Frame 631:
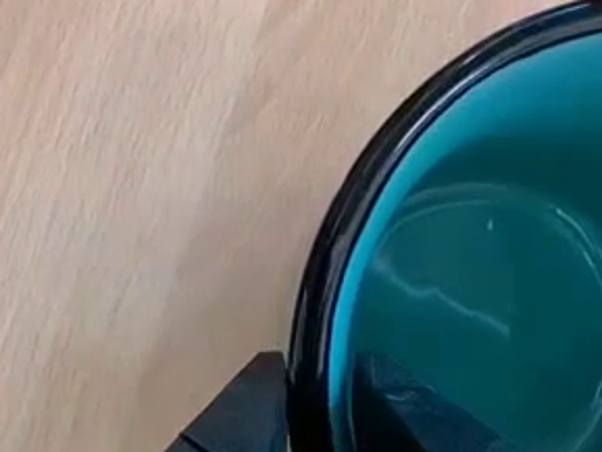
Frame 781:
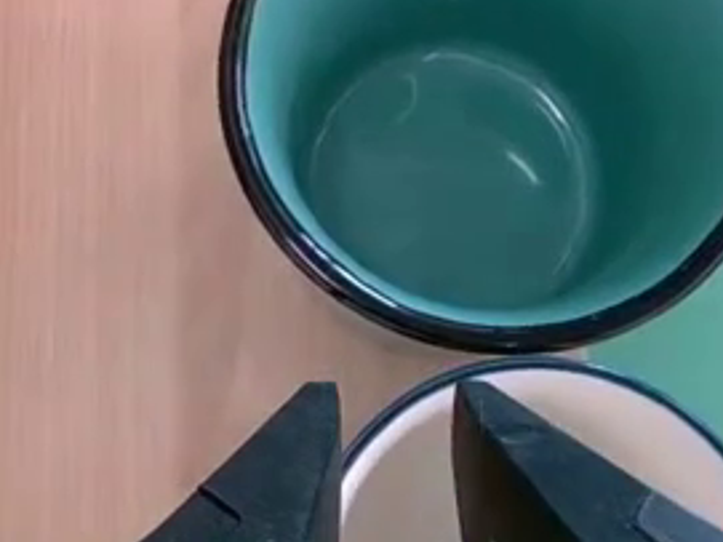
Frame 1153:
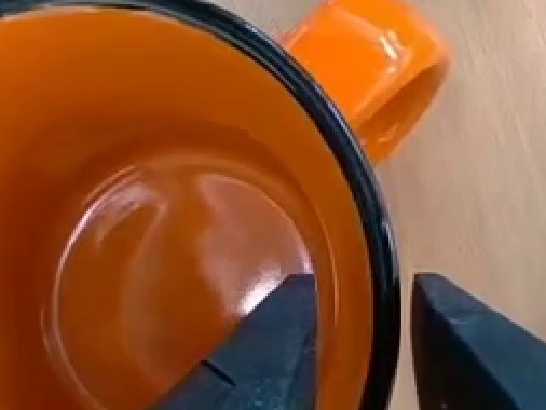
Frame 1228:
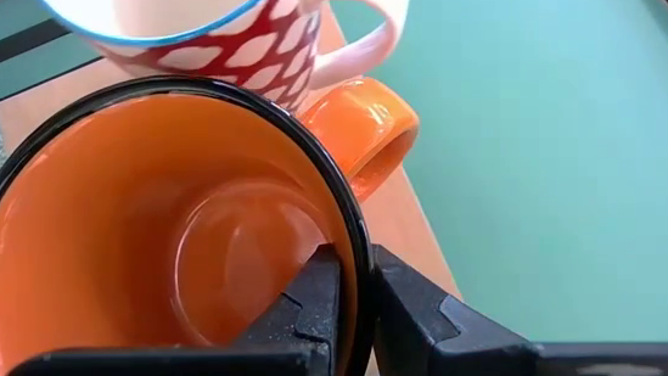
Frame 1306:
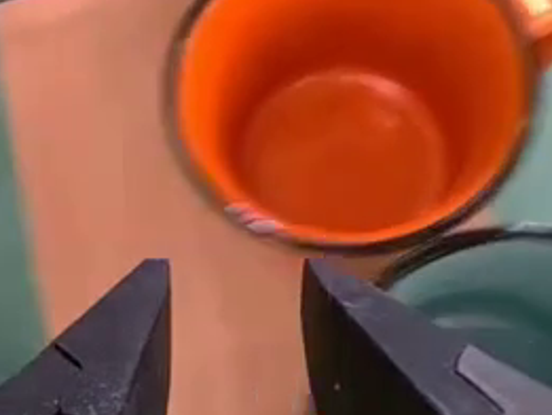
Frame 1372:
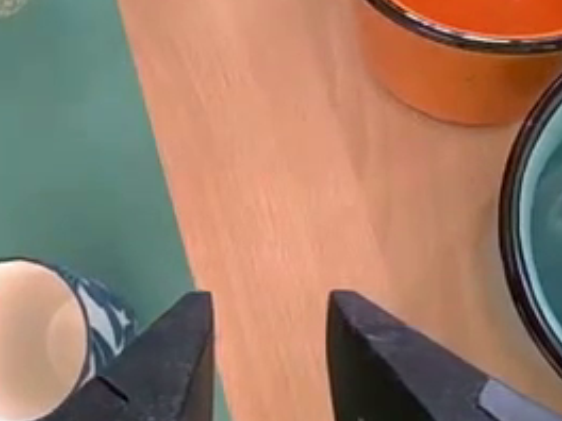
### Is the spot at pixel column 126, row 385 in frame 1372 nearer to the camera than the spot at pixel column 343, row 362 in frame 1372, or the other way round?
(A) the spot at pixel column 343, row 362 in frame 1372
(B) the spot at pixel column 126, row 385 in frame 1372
B

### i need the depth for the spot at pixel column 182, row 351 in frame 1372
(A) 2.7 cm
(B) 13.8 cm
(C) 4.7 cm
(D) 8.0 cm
D

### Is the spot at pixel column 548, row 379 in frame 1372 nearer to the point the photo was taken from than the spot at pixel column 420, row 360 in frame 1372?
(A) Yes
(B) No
B

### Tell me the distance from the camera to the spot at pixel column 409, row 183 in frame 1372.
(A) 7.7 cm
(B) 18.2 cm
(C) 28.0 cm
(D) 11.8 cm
C

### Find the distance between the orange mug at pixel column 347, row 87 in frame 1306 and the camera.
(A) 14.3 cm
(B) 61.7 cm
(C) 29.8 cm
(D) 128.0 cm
C

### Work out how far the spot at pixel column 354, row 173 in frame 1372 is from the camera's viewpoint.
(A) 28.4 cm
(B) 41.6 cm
A

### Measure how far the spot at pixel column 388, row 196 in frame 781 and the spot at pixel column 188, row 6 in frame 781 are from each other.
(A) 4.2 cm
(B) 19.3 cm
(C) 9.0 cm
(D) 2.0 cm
C

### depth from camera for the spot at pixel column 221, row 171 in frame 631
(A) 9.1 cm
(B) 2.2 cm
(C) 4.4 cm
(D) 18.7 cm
D

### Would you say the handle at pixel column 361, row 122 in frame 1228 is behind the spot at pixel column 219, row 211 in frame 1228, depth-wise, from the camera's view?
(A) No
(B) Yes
A

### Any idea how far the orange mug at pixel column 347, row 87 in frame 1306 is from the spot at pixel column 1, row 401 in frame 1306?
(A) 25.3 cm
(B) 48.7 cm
A

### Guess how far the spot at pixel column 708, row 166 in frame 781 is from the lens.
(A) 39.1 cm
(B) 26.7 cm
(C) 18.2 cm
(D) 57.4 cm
C

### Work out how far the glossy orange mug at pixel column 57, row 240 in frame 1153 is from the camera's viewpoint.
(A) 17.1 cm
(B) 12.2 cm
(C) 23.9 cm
A

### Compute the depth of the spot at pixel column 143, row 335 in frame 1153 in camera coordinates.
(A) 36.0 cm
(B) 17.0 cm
B

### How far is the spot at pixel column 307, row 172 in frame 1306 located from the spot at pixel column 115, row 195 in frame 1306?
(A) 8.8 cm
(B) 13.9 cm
A

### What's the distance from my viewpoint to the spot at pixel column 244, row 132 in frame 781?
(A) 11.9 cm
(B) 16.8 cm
B

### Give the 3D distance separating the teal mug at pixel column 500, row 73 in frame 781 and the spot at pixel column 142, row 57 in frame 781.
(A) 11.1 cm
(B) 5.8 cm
A

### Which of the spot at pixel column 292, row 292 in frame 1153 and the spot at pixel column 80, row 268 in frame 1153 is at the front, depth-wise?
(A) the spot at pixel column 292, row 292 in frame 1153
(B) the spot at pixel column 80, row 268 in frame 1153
A

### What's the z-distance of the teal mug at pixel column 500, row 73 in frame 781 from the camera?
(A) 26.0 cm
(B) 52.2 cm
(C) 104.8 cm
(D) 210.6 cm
A

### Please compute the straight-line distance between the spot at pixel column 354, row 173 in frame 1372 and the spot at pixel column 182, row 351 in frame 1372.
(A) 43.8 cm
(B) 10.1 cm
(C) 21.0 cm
C

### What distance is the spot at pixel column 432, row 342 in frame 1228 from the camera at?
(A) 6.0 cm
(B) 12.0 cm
A

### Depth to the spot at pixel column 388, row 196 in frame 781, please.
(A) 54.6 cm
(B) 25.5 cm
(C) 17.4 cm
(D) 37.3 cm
B

